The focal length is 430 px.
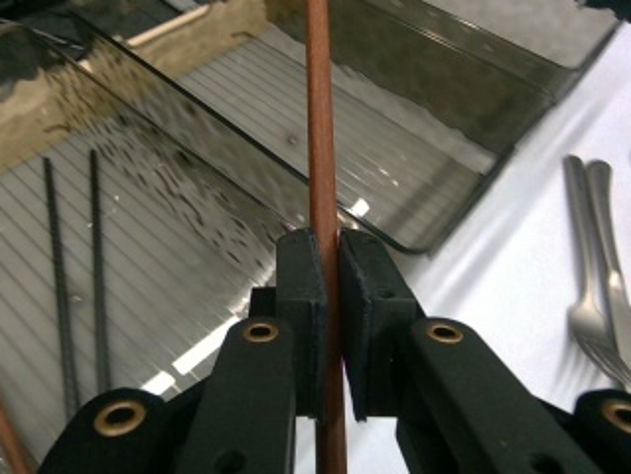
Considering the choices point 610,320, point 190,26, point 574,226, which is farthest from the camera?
point 190,26

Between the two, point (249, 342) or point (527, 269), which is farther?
point (527, 269)

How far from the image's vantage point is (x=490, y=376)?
63mm

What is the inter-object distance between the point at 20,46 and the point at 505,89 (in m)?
0.304

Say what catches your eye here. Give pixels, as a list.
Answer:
- brown chopstick (320, 149)

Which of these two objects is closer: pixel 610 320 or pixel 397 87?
pixel 610 320

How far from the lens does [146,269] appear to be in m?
0.242

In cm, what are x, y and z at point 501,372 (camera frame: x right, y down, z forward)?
(2.7, 2.0, 6.5)

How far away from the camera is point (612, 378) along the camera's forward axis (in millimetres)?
247

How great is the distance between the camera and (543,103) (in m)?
0.255

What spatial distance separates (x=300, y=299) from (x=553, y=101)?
235 mm

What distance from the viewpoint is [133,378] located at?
210 millimetres

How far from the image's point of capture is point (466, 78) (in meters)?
0.300

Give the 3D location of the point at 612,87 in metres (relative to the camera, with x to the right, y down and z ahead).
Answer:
(0.265, -0.133, 0.398)

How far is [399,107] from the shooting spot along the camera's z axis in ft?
1.117

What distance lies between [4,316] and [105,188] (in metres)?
0.095

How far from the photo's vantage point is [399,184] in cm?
30.3

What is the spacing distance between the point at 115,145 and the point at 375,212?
0.171m
